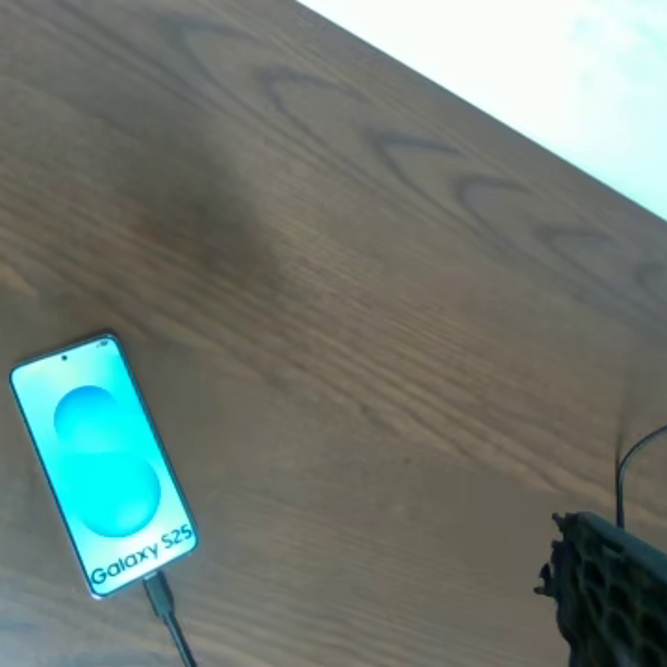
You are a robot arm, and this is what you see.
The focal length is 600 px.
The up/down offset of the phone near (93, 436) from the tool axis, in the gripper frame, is 14.3 cm down.
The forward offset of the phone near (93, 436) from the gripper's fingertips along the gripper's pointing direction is 22.8 cm.
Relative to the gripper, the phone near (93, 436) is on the left.
